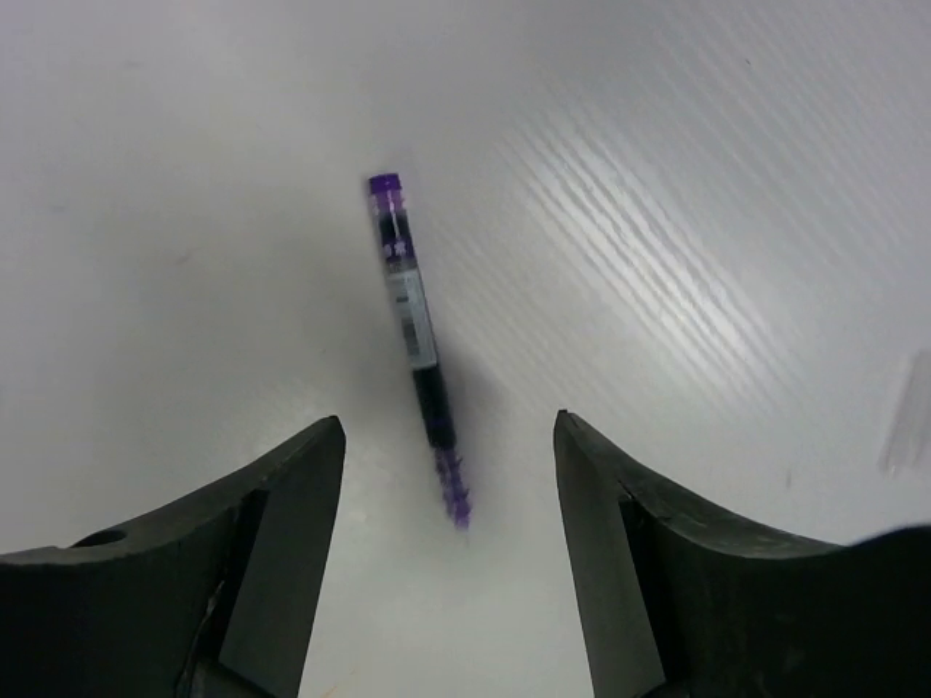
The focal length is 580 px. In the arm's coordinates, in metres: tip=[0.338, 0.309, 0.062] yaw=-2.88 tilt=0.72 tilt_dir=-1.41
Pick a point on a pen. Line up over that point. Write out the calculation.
Pen: pixel (405, 287)
Going straight down, the gripper lands at: (443, 395)
Offset right in the picture ≈ -0.011 m
Offset up in the picture ≈ 0.035 m
Picture right, in the arm's axes = (cos(yaw), sin(yaw)) = (cos(-2.88), sin(-2.88)) = (-0.966, -0.259)
Picture up, in the arm's axes = (-sin(yaw), cos(yaw)) = (0.259, -0.966)
Move = offset right * picture right + offset up * picture up = -0.011 * (-0.966, -0.259) + 0.035 * (0.259, -0.966) = (0.020, -0.031) m
New position = tip + move = (0.338, 0.309) + (0.020, -0.031) = (0.358, 0.278) m
Length of the move = sqrt(0.020^2 + (-0.031)^2) = 0.037 m
Lined up before moving (within 0.02 m)? 0.037 >= 0.02, so no
